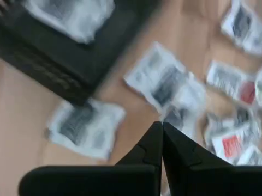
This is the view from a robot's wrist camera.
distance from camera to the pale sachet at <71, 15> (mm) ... 154
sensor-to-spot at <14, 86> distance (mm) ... 151
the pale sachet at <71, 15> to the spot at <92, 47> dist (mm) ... 31
